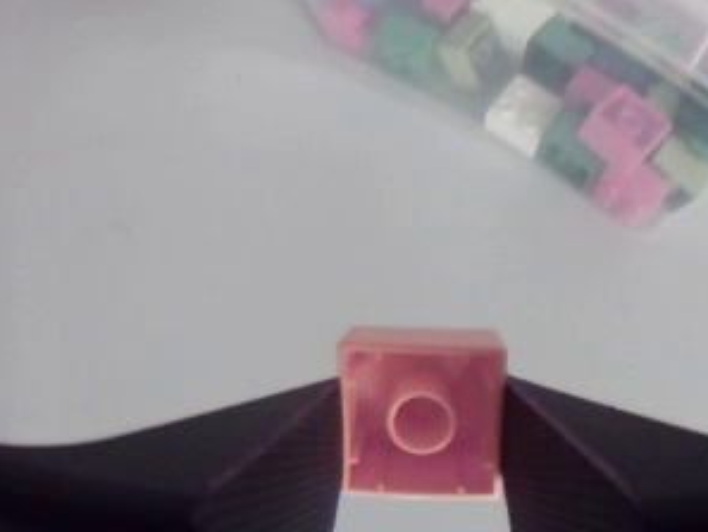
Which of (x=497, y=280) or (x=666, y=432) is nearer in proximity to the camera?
(x=666, y=432)

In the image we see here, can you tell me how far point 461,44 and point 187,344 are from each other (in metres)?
0.20

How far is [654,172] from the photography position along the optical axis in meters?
0.19

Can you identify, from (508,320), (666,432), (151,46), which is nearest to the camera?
(666,432)

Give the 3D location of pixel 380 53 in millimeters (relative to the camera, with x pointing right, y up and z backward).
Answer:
(12, 117, -283)

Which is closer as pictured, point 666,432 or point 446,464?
point 666,432

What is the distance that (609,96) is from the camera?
0.17 metres

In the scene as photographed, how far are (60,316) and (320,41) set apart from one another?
0.771 ft

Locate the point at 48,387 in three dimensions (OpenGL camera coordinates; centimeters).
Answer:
(-19.1, -7.5, -29.3)

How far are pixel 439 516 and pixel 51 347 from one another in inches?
9.69

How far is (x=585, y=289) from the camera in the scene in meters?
0.26

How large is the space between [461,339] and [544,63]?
12.8 cm

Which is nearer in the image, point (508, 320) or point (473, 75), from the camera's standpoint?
point (473, 75)

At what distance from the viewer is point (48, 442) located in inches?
11.16

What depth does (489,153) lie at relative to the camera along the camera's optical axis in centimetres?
28.3

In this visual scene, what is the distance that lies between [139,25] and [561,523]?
40.4cm

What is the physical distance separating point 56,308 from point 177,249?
9.5 centimetres

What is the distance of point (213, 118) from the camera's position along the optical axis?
12.48 inches

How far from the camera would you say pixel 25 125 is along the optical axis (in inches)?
13.69

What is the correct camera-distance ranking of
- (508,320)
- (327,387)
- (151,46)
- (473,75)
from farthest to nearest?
(151,46) > (508,320) > (473,75) > (327,387)

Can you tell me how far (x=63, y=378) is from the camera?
0.959 ft

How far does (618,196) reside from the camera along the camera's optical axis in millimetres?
238

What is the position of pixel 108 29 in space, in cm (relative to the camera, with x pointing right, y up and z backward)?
(-19.3, 17.5, -35.7)
